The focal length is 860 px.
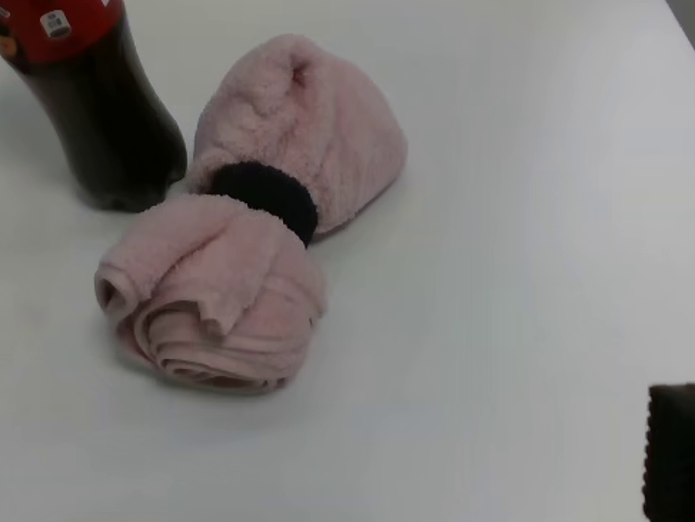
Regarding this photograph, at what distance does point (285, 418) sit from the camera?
36.6 cm

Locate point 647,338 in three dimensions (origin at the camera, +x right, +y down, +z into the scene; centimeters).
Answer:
(13.0, 3.4, 37.4)

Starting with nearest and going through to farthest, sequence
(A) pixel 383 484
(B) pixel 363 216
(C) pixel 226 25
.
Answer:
(A) pixel 383 484, (B) pixel 363 216, (C) pixel 226 25

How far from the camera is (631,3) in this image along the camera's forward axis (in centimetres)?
52.6

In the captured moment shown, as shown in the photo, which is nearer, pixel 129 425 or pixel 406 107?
pixel 129 425

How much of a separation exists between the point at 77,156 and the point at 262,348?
0.13 metres

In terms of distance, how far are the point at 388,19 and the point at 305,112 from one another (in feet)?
0.62

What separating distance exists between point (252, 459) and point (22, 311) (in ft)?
0.49

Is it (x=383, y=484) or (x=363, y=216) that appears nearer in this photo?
(x=383, y=484)

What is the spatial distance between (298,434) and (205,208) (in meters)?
0.10

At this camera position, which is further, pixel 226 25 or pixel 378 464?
pixel 226 25

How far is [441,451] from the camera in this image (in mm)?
349

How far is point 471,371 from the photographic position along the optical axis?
0.37 m

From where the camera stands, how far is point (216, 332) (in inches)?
13.10

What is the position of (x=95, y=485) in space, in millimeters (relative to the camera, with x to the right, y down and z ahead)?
(-104, 93, 355)

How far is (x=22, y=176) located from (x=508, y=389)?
29.9 cm

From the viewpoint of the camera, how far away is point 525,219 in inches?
16.79

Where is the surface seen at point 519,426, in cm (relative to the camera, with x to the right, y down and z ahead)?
(7.1, 6.8, 35.2)

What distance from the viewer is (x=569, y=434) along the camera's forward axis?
34.8 centimetres

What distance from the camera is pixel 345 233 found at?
0.43m

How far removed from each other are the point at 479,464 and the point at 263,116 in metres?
0.17

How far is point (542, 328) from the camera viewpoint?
383 mm

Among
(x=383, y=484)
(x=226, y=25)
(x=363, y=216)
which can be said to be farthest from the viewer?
(x=226, y=25)
